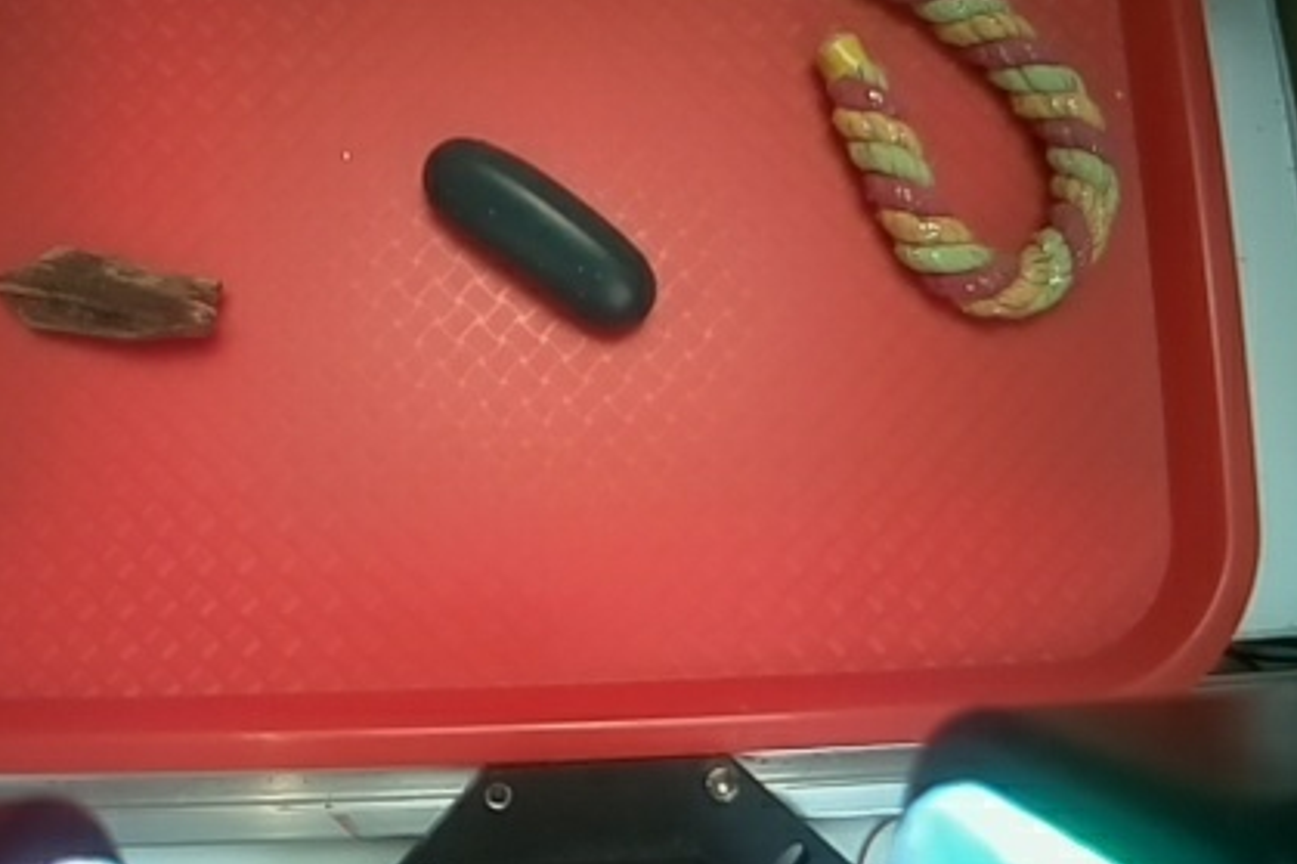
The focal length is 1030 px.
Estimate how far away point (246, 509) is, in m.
0.286
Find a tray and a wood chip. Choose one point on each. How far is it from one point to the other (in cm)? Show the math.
Tray: at (527, 546), depth ≈ 28.7 cm
Wood chip: at (109, 295), depth ≈ 27.6 cm
Offset in the image plane ≈ 13.3 cm
Depth offset = 28.7 - 27.6 = 1.1 cm
Distance = sqrt(offset in the image plane^2 + depth offset^2) = sqrt(13.3^2 + 1.1^2) = 13.3 cm
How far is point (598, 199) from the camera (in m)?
0.292
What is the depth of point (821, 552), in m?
0.289
